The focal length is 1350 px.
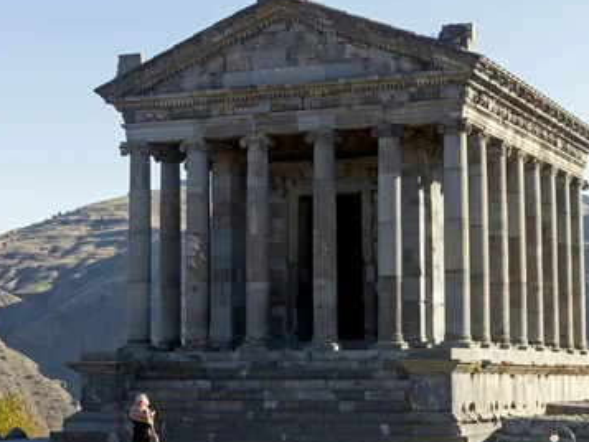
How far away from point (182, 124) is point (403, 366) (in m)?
9.95

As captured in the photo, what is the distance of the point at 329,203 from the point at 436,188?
4709 mm

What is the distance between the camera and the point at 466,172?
35.1 metres

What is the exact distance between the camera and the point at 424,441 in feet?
99.0

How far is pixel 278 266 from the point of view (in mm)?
40289

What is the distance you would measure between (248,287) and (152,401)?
4148 mm

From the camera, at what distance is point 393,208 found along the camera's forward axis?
34962mm

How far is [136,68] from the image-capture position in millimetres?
37642

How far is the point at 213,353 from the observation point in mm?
36054

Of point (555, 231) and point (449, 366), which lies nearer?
point (449, 366)

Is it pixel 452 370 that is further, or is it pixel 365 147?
pixel 365 147

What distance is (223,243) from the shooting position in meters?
39.4

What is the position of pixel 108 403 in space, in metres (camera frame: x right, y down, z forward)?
(-4.81, 4.70, 34.81)

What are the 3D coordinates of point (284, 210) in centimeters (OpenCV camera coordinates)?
(-30, -32, 4076)

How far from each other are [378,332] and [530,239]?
8791 millimetres

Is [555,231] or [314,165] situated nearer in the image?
[314,165]

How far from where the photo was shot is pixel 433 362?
3132 cm

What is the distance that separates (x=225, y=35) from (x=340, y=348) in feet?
29.8

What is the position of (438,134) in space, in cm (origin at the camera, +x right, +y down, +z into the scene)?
(402, -243, 3770)

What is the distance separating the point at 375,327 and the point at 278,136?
259 inches

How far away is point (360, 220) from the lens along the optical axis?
135 ft
